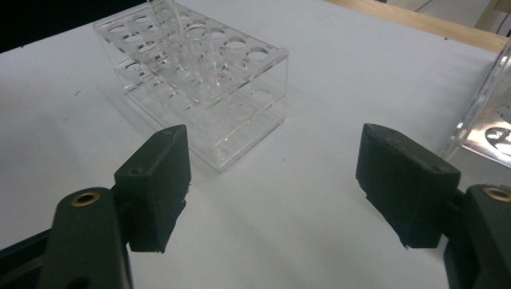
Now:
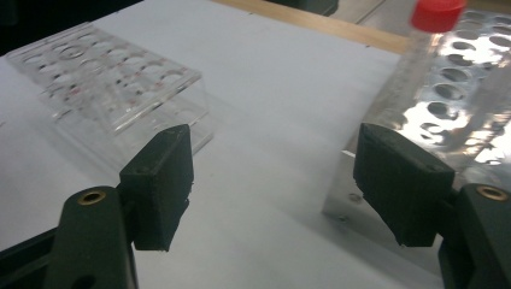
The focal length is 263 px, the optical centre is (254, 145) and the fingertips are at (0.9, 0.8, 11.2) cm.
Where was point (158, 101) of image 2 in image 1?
[245, 79]
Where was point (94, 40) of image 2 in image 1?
[173, 13]
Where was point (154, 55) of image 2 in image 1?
[236, 31]
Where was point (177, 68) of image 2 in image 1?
[262, 45]
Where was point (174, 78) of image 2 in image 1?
[260, 56]
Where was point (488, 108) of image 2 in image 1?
out of view
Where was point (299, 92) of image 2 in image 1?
[372, 82]
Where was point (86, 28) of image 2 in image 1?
[163, 1]
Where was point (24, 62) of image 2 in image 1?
[109, 31]
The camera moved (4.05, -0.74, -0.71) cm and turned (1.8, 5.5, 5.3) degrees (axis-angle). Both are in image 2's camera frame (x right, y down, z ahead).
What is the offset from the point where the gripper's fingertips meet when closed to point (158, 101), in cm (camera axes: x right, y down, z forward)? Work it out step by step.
Same point in image 1: (245, 79)
Lens distortion: small
Corrected for the turn = (245, 79) rotated by (-1.8, -5.5, -5.3) degrees = (214, 89)
Disparity in x = 214 - 158 = 56 px
Pixels from centre = 214 - 254 = -40 px
Depth = (focal length · move right - pixels from centre · move ahead) / disparity = (263 · 4.05 - (-40) · (-0.71)) / 56 = (1065.15 - 28.4) / 56 = 1036.75 / 56 = 18.5 cm
Right of the camera = (x - centre x) · depth / focal length = (158 - 254) · 18.5 / 263 = -6.8 cm
Down from the camera = (y - centre y) · depth / focal length = (101 - 145) · 18.5 / 263 = -3.1 cm
Offset = (right, down, depth) - fingertips = (-6.8, -3.1, 18.5) - (0.9, 0.8, 11.2) = (-7.7, -3.9, 7.3) cm
Is that point where the fingertips would close? no
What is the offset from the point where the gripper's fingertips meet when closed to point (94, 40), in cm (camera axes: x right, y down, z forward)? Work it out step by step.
Same point in image 1: (173, 13)
Lens distortion: small
Corrected for the turn = (173, 13) rotated by (-1.8, -5.5, -5.3) degrees = (134, 28)
Disparity in x = 134 - 94 = 40 px
Pixels from centre = 134 - 254 = -120 px
Depth = (focal length · move right - pixels from centre · move ahead) / disparity = (263 · 4.05 - (-120) · (-0.71)) / 40 = (1065.15 - 85.2) / 40 = 979.95 / 40 = 24.5 cm
Right of the camera ≈ -15.1 cm
Down from the camera ≈ -10.0 cm
Offset = (right, down, depth) - fingertips = (-15.1, -10.0, 24.5) - (0.9, 0.8, 11.2) = (-16.0, -10.8, 13.3) cm
Is that point where the fingertips would close? no
